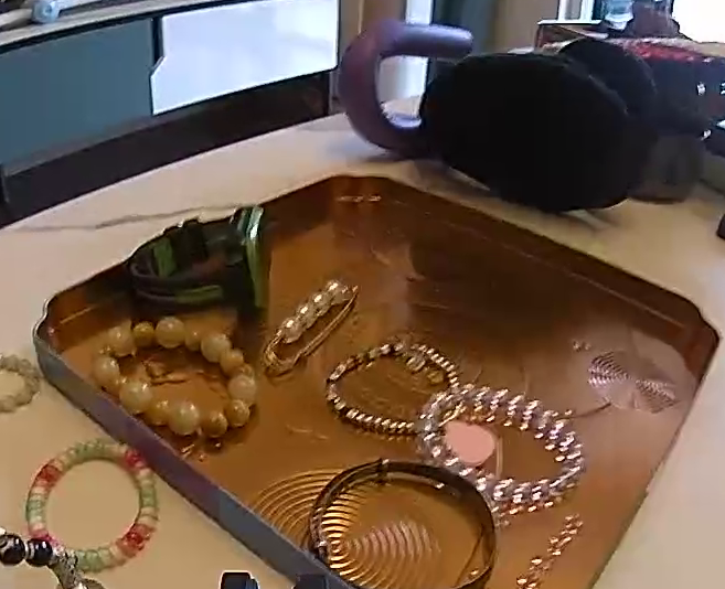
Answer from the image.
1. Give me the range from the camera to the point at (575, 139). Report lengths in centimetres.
Approximately 39.9 cm
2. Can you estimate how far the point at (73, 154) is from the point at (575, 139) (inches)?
Approximately 44.5 in
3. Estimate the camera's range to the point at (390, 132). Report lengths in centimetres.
Approximately 48.6 cm
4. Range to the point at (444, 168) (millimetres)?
Approximately 503 mm
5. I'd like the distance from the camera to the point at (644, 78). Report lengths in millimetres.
Approximately 410 mm
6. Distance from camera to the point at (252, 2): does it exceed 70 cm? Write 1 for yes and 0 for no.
1
